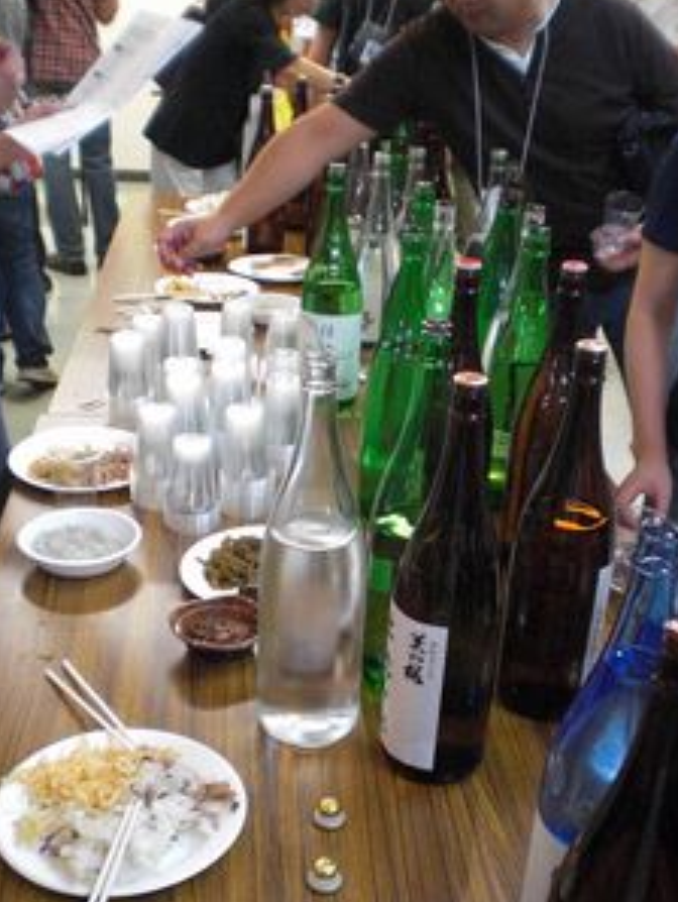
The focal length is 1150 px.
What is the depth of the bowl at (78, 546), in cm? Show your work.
Edges: (15, 539), (141, 539)
Actual span ~ 16.0 cm
Apparent span = 141 - 15 = 126 px
Depth = focal length * actual span / apparent span = 1150 * 16.0 / 126 = 146.0 cm
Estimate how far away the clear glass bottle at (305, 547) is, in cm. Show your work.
Edges: (311, 348), (311, 748)
Actual span ~ 38.9 cm
Apparent span = 748 - 348 = 400 px
Depth = focal length * actual span / apparent span = 1150 * 38.9 / 400 = 111.8 cm
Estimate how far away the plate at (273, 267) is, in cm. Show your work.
Edges: (227, 266), (307, 270)
Actual span ~ 19.5 cm
Apparent span = sqrt((307 - 227)**2 + (270 - 266)**2) = 80 px
Depth = focal length * actual span / apparent span = 1150 * 19.5 / 80 = 280.3 cm
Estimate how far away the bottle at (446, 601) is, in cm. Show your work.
Edges: (467, 370), (431, 780)
Actual span ~ 38.4 cm
Apparent span = sqrt((467 - 431)**2 + (780 - 370)**2) = 412 px
Depth = focal length * actual span / apparent span = 1150 * 38.4 / 412 = 107.2 cm
